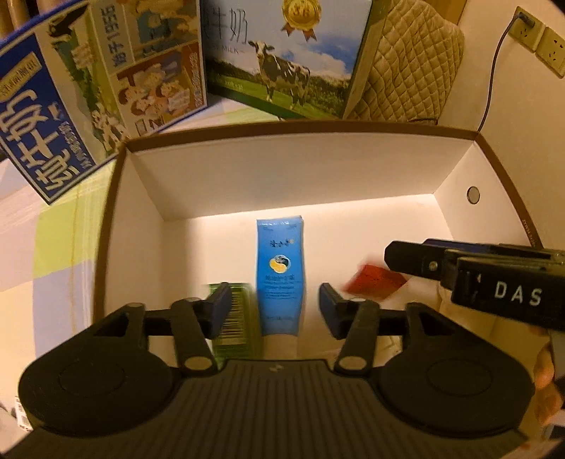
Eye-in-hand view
What's the depth to the point at (467, 172)?
Answer:
242 mm
Is the separation between the point at (423, 256) and the camera under 61 mm?
Answer:
no
From where this photo was taken, how far away is the point at (430, 342)?
Answer:
62 mm
